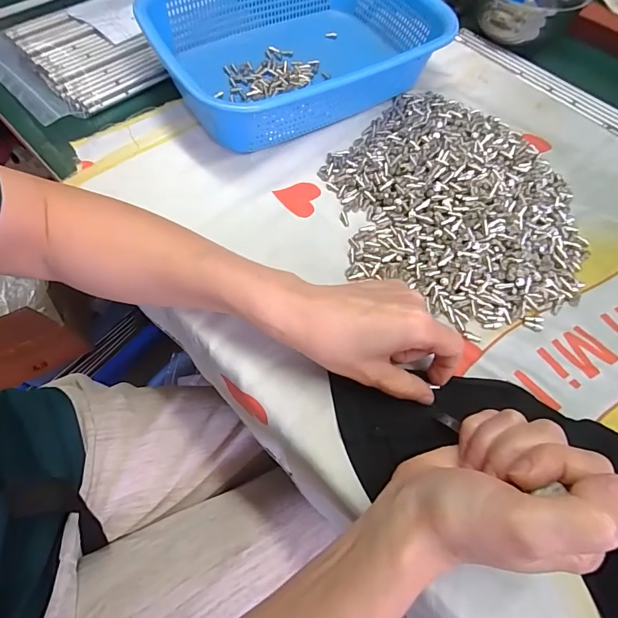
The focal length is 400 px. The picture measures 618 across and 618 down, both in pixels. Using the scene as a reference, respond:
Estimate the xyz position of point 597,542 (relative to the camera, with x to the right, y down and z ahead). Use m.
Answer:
(0.106, 0.085, 0.166)

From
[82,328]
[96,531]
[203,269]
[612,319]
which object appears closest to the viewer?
[203,269]

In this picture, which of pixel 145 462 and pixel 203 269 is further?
pixel 145 462

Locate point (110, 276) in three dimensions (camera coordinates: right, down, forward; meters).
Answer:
(-0.138, -0.024, 0.271)

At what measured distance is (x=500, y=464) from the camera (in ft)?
0.68

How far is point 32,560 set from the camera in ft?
1.04

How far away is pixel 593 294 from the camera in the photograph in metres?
0.33

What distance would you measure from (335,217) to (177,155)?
165 mm

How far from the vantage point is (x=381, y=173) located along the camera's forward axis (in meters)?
0.35

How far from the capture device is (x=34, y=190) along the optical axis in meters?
0.26

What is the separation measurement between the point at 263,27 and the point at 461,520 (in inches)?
20.13

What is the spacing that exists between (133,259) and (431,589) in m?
0.26

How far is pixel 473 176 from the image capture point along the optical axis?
34.4 centimetres

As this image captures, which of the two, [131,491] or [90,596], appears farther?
[131,491]

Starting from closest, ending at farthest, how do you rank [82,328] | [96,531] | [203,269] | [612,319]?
[203,269] < [612,319] < [96,531] < [82,328]

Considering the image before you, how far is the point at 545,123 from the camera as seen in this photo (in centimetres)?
41.3

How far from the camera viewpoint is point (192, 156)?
1.198ft

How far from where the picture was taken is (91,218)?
26.8 cm

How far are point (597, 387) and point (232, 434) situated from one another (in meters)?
0.36

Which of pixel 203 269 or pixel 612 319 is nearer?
pixel 203 269

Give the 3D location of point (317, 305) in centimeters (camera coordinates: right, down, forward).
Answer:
(0.4, -0.4, 24.7)

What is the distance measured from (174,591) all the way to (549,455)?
343 mm

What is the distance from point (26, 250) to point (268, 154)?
0.718 ft
